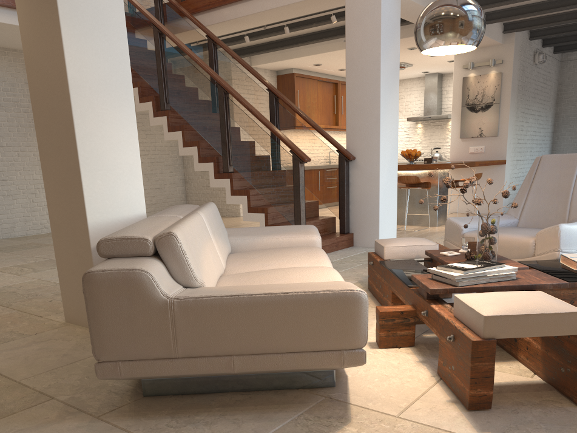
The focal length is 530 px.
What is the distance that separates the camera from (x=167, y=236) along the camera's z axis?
7.46 ft

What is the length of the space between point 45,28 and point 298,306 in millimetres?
2342

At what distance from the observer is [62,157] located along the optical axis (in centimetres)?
335

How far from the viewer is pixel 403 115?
44.0 ft

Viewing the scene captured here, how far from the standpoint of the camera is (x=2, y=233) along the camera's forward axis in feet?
28.0

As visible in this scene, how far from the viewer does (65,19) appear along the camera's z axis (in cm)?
320

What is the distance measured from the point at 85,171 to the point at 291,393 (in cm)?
189

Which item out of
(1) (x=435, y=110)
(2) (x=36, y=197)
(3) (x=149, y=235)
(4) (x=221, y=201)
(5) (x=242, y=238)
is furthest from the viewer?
(1) (x=435, y=110)

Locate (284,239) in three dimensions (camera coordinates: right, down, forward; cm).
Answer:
(-3, 17, 398)

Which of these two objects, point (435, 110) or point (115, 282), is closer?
point (115, 282)

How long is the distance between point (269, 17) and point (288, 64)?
327 cm

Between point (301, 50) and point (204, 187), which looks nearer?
point (301, 50)

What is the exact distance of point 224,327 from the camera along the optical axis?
205 centimetres

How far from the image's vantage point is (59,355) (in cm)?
293

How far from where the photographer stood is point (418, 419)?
201cm

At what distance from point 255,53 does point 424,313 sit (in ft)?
27.1

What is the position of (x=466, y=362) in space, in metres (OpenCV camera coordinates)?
(0.73, 0.59, 2.09)

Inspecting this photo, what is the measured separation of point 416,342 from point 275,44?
786 cm

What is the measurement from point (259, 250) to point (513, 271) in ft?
5.59

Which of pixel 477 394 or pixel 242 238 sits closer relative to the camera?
pixel 477 394

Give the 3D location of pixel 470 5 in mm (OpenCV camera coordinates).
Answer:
(801, -912, 2529)

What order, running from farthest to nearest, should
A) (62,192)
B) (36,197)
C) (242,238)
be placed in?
(36,197) → (242,238) → (62,192)

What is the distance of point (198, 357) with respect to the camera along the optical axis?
6.79ft
